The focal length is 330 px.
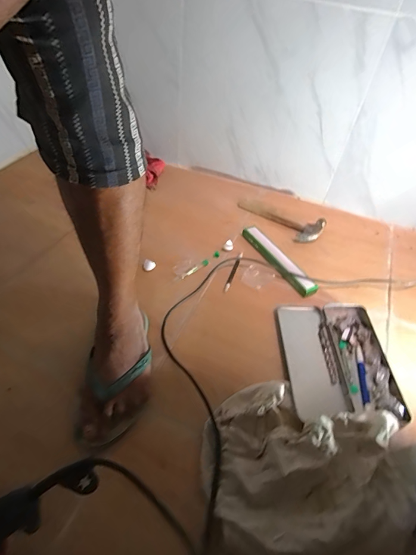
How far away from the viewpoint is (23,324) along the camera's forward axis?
66.2 cm

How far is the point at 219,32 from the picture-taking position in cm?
87.5

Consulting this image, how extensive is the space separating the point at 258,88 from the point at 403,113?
368 millimetres

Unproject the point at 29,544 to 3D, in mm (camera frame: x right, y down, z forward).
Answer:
(-207, 309, 378)

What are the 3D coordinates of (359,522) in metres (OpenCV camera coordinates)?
(0.196, 0.319, 0.427)

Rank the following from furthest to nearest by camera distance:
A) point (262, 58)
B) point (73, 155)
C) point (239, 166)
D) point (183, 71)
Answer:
point (239, 166)
point (183, 71)
point (262, 58)
point (73, 155)

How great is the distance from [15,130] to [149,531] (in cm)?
117.1

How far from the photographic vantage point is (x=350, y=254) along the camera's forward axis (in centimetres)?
90.1

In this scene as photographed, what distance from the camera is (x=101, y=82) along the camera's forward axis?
0.329 metres

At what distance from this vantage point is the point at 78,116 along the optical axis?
34.3cm

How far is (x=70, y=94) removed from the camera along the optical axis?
1.073 feet

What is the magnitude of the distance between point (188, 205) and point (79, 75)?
70.7 cm

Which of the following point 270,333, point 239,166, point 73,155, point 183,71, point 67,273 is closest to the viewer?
point 73,155

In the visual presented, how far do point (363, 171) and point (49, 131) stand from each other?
0.850 m

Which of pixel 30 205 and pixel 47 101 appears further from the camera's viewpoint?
pixel 30 205

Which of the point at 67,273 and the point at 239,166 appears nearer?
the point at 67,273

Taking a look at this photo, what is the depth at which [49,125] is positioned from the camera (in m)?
0.364

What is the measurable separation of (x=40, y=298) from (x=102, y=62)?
528 mm

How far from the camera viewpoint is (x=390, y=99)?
2.706 ft

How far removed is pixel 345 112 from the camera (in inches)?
34.58

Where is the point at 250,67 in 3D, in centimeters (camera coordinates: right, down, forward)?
(11.0, -54.9, 89.4)

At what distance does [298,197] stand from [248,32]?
0.452 m

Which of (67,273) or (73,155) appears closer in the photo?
(73,155)
